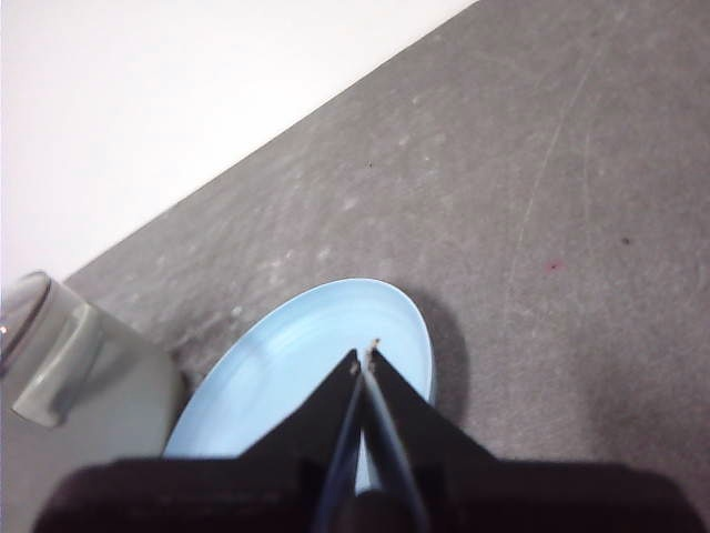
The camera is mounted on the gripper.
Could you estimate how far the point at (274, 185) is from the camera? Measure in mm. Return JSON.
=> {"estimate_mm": 643}
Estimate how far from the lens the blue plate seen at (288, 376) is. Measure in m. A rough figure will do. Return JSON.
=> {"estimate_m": 0.35}
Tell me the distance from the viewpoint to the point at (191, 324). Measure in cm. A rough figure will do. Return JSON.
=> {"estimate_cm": 50}
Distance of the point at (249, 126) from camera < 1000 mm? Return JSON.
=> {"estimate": true}
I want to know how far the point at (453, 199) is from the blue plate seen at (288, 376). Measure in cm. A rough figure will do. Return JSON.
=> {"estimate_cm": 18}
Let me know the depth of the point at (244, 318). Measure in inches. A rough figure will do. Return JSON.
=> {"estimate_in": 18}
